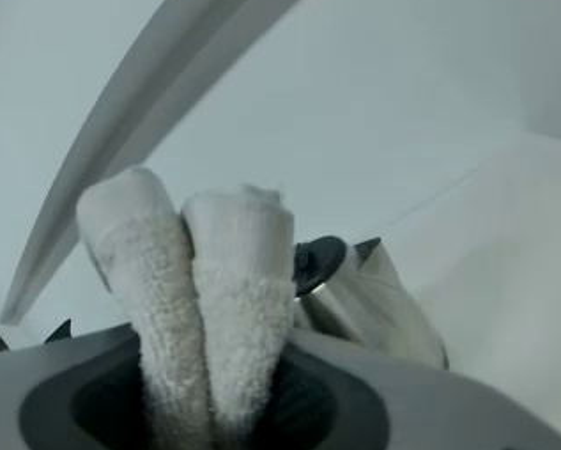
Camera-to-cloth at 206,282 range in meters? Leave out the unit.

0.078

When you look at this picture and think about how far things are from the camera, which would you say is nearer, the spot at pixel 144,29 or the spot at pixel 76,185?

spot at pixel 144,29

Range to the spot at pixel 241,365 in meters? Leave out the unit.

0.075

Tell me how far it is between the cloth at 206,282 and the spot at pixel 133,158. In meters, please. Leave out the unit.

0.825

Does the camera see the spot at pixel 133,158 from a shorter distance than the spot at pixel 202,287? Write 1 for yes and 0 for no.

0

Estimate depth: the spot at pixel 296,87. In meters, please. Leave out the unit.

0.573

How far from the camera would you say the spot at pixel 257,128 is in meters? Leave out the unit.

0.632

